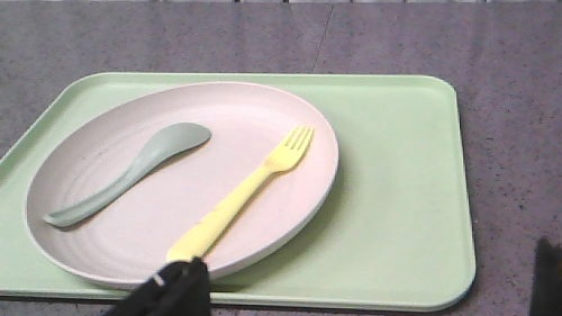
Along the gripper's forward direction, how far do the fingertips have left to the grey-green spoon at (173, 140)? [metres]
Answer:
0.334 m
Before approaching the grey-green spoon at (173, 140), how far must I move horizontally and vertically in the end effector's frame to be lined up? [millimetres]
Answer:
157 mm to the left, 87 mm down
